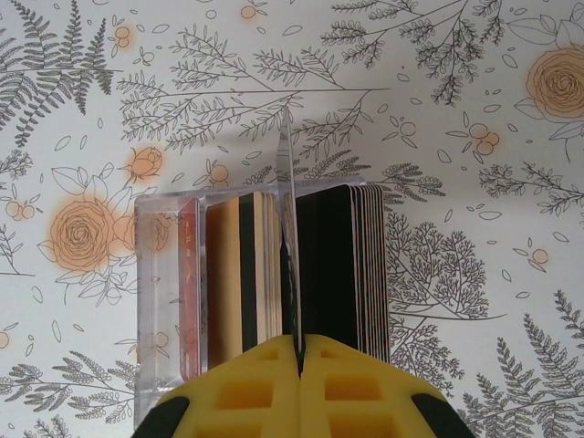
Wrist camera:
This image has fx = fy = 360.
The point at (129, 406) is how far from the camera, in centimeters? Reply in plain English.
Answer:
The point at (129, 406) sits about 19.6 centimeters away.
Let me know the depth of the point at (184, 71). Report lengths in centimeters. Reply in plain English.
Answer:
Estimated at 21.0 centimeters.
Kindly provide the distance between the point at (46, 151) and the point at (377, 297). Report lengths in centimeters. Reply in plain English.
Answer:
The distance is about 21.4 centimeters.
